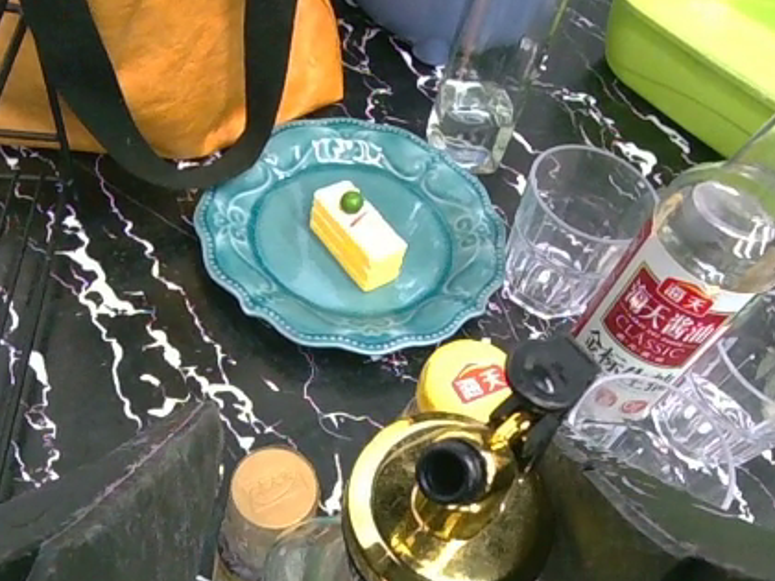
Of the two objects, the plate at (264, 255) and the cake at (349, 227), the one with the shorter real length is the cake.
The side of the image the plate at (264, 255) must move toward to reach the lime-green tray at (724, 10) is the right.
versus the cake at (349, 227), the lime-green tray at (724, 10) in camera depth: farther
toward the lime-green tray at (724, 10), the camera-relative depth direction for the plate at (264, 255): farther
